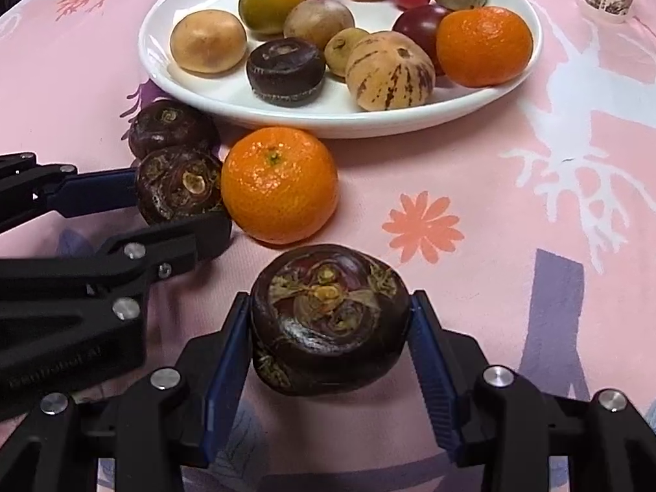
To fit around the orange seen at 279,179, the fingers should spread 0.045 m.
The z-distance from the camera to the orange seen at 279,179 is 0.141 m.
